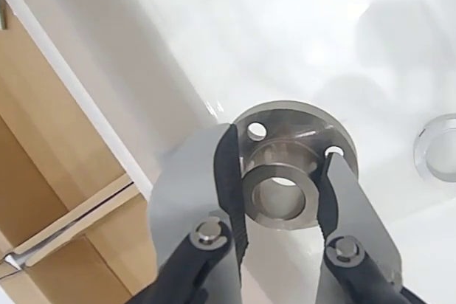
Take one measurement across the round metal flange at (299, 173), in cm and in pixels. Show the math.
Physical size ~ 4.9 cm
Edges: (291, 101), (306, 227)
Apparent size = sqrt((306 - 291)**2 + (227 - 101)**2) = 127 px
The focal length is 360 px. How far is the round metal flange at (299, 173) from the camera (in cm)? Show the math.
Distance = focal length * physical size / apparent size = 360 * 4.9 / 127 = 13.9 cm
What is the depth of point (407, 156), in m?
0.247
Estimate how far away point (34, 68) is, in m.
0.320
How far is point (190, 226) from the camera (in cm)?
10.0
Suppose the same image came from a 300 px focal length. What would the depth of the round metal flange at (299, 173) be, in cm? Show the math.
Distance = focal length * physical size / apparent size = 300 * 4.9 / 127 = 11.6 cm
